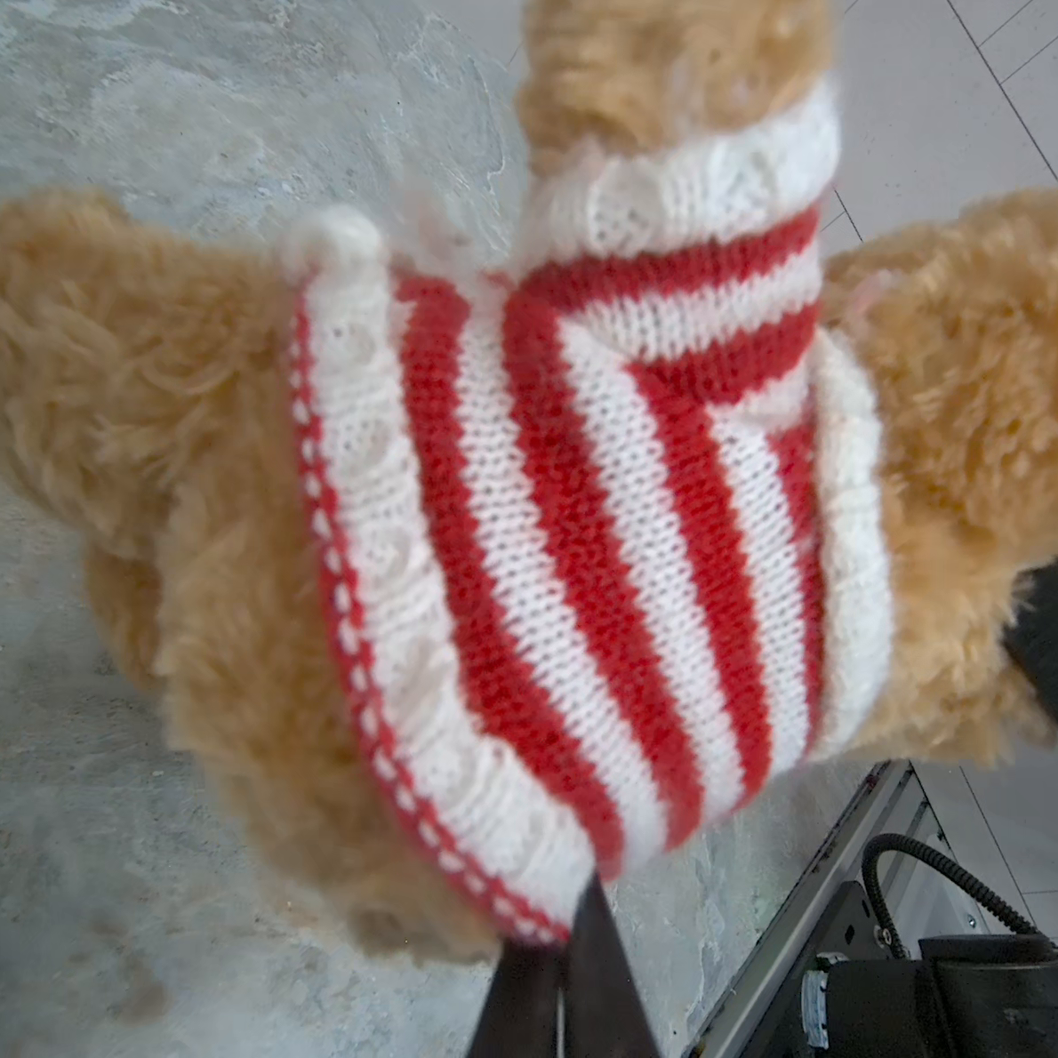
the striped sweater width across: 7.3cm
distance between the striped sweater at [591, 429] and the teddy bear at [567, 537]: 1.2cm
